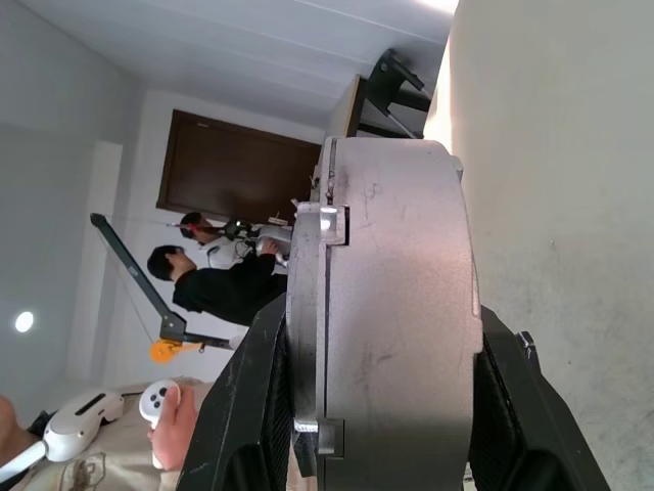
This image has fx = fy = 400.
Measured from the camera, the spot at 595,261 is twenty-seven centimetres away.
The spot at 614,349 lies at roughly twenty-four centimetres from the camera.
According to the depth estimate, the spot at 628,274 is twenty-four centimetres from the camera.
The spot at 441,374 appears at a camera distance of seven centimetres.
